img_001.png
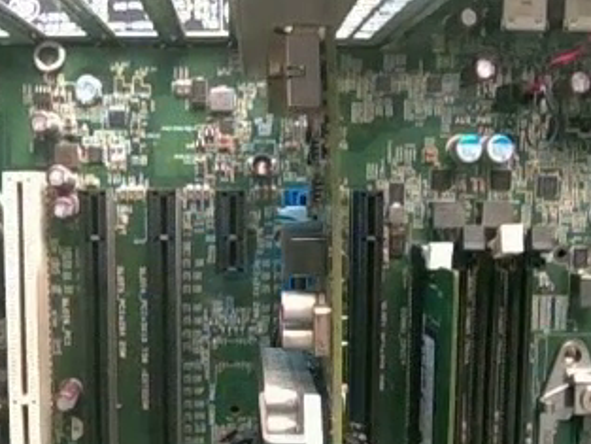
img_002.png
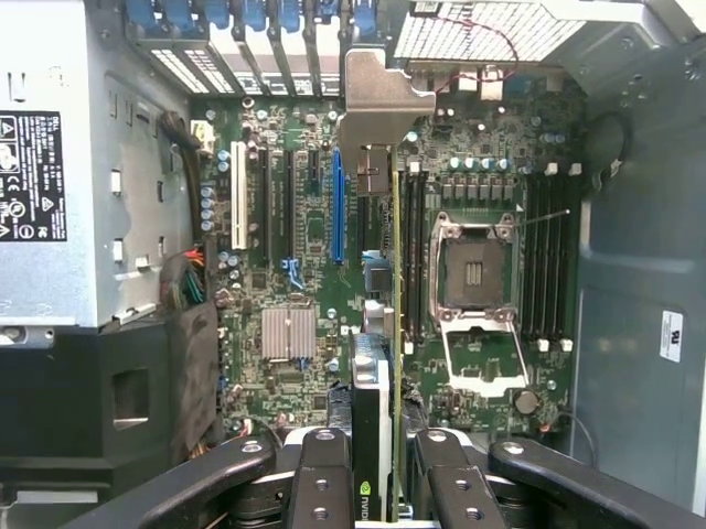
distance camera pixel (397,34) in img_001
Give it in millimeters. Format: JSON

{"result_mm": 216}

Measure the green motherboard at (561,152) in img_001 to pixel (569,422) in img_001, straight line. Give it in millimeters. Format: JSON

{"result_mm": 86}

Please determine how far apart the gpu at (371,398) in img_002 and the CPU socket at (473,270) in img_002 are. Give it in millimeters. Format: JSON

{"result_mm": 270}

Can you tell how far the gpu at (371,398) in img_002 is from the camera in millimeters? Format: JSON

{"result_mm": 122}

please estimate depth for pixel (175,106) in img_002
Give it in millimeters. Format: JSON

{"result_mm": 327}

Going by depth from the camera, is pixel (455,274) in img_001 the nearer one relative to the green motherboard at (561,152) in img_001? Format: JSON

{"result": true}

